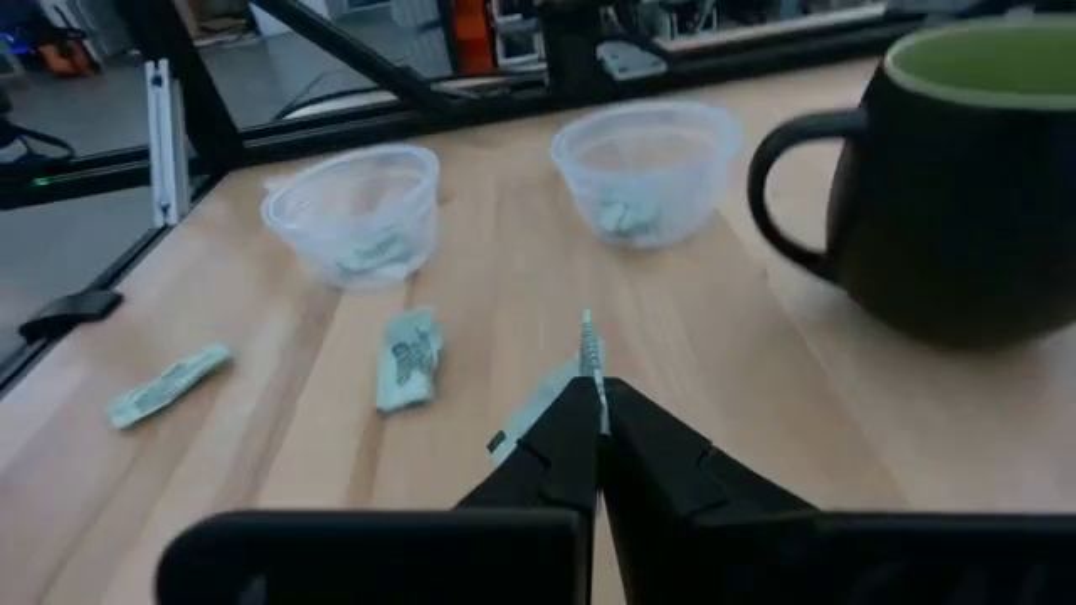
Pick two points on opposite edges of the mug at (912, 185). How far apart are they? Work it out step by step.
Physical size ≈ 11.7 cm
Edges: (912, 34), (912, 335)
Size in pixels = 335 − 34 = 301 px
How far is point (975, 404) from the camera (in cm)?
19.8
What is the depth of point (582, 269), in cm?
30.6
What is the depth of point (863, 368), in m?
0.219
